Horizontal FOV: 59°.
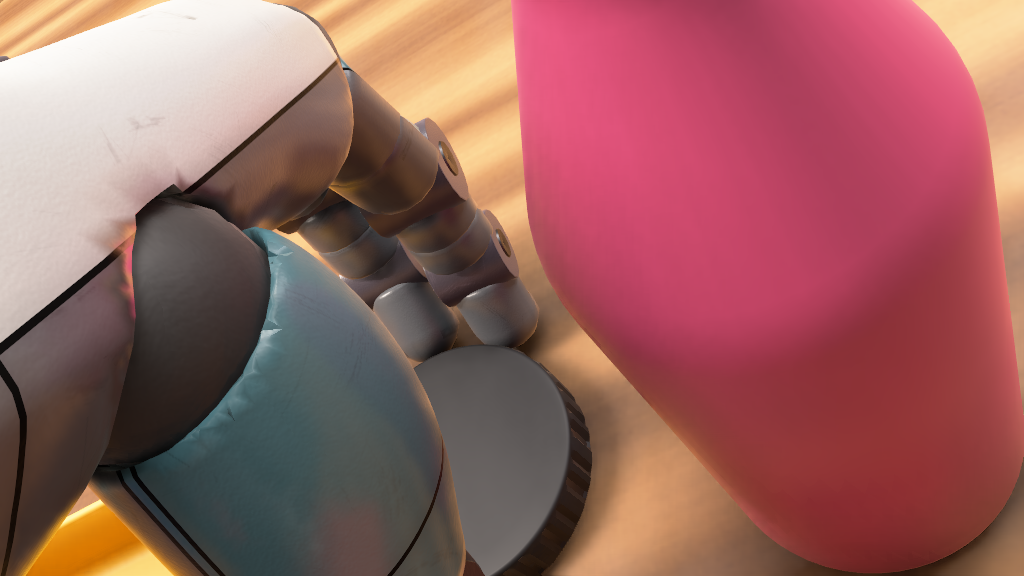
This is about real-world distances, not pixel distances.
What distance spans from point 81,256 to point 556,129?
0.161 feet

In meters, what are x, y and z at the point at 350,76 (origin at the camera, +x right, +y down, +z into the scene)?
(-0.030, -0.039, 0.164)

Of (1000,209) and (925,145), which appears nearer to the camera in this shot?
(925,145)

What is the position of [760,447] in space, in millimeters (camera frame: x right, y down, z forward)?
(35, 23, 127)

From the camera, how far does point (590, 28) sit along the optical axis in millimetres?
86

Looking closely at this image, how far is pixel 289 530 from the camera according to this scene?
10.0cm

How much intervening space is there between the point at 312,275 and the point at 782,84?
5.5 centimetres

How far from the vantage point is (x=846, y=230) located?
9.5 centimetres

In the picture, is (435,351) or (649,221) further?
(435,351)

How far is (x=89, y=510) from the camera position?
25.4 centimetres

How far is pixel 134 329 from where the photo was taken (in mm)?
87

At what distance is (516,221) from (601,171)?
0.179 m

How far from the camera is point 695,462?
20.8cm

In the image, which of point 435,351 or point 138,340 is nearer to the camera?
point 138,340

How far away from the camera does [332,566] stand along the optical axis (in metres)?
0.104

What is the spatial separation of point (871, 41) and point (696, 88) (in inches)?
0.81

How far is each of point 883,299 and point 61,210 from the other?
0.085 metres

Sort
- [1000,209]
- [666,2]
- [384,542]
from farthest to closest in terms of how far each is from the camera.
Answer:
1. [1000,209]
2. [384,542]
3. [666,2]

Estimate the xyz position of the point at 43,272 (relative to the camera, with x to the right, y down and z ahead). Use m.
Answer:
(-0.041, -0.001, 0.079)

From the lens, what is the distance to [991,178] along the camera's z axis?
109 mm

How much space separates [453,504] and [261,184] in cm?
4.9

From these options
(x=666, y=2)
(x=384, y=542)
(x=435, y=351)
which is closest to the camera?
(x=666, y=2)

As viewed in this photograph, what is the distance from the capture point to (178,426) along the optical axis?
9.3 cm
